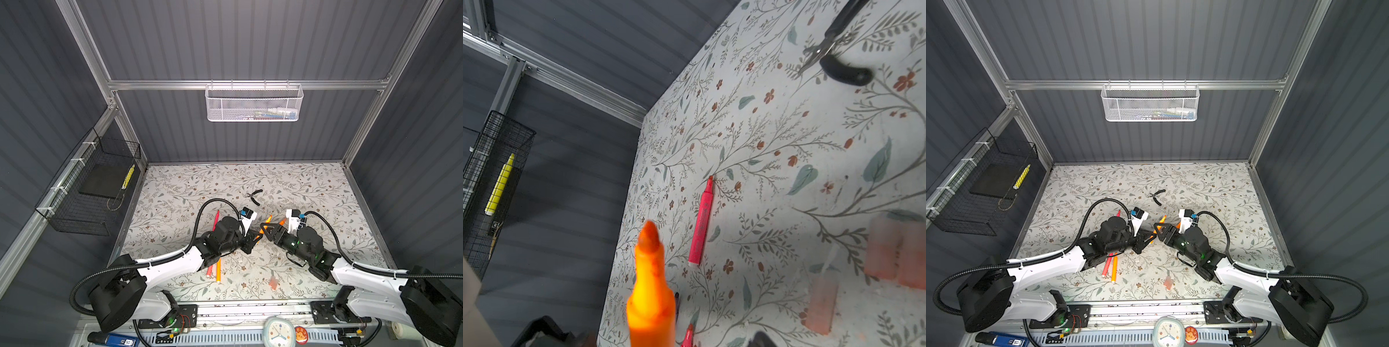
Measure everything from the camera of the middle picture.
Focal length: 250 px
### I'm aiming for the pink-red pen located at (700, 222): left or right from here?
right

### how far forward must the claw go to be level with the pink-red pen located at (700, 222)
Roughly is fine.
about 24cm

